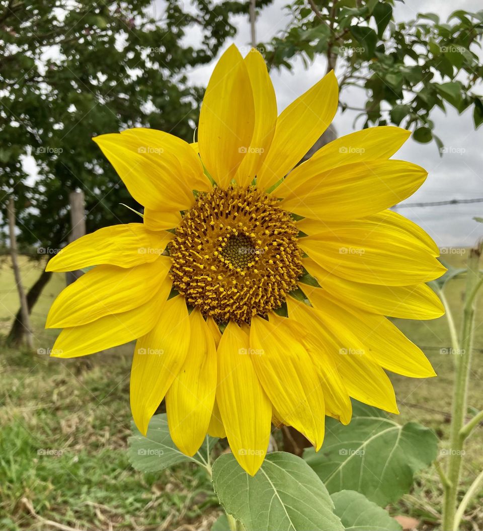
Q1. What depth would a depth sensor at the camera report for the flower head at <253, 269>?
A1. 0.336 m

Q2. Which is farther away in this picture, the yellow petal at <242, 400> or the green leaf at <373, 455>?
A2. the green leaf

Q3. As seen in the photo, which lies farther from the camera: the spot at pixel <338, 438> or the spot at pixel <379, 388>?
A3. the spot at pixel <338, 438>

Q4. How distant is the green leaf at <373, 455> from the yellow petal at <242, 400>?
A4. 0.177 m

Q5. Looking at this photo, what's the depth of the spot at pixel <353, 330>?
A5. 0.325 m

